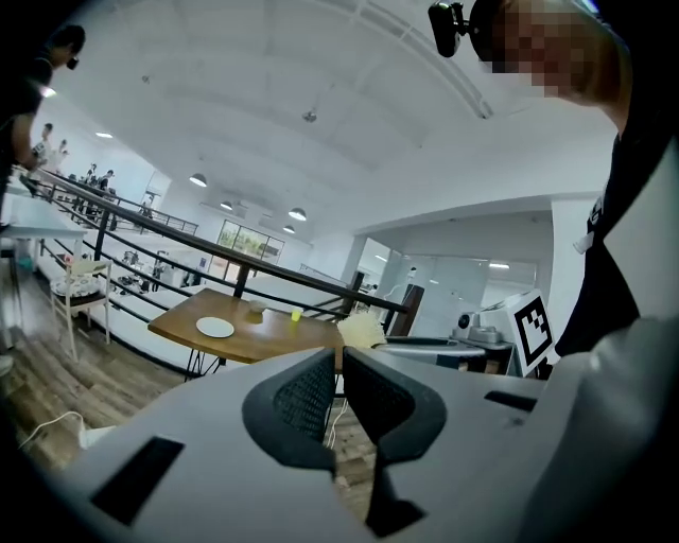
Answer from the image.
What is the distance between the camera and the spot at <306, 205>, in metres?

5.77 m

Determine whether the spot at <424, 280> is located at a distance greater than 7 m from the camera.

no

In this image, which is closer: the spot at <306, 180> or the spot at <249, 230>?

the spot at <306, 180>

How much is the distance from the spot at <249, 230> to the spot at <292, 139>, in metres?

3.92 m

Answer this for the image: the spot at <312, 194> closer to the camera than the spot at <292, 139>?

no

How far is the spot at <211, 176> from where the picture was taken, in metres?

4.48 m

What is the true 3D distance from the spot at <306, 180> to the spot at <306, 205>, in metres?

1.28 m

